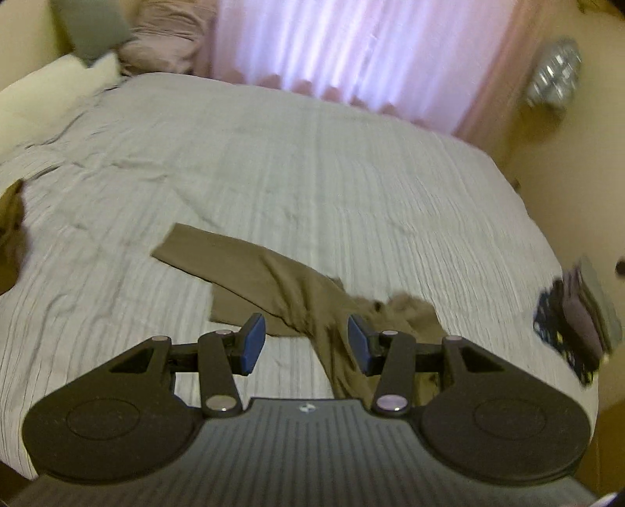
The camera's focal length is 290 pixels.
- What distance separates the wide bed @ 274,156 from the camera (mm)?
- Around 813 millimeters.
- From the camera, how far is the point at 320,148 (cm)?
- It's roughly 91 centimeters from the lens.
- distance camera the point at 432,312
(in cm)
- 57 centimeters from the camera.
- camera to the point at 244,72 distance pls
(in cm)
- About 138 centimeters from the camera.
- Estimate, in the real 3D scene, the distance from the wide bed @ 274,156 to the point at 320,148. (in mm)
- roughly 180 millimeters
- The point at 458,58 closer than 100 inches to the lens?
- yes
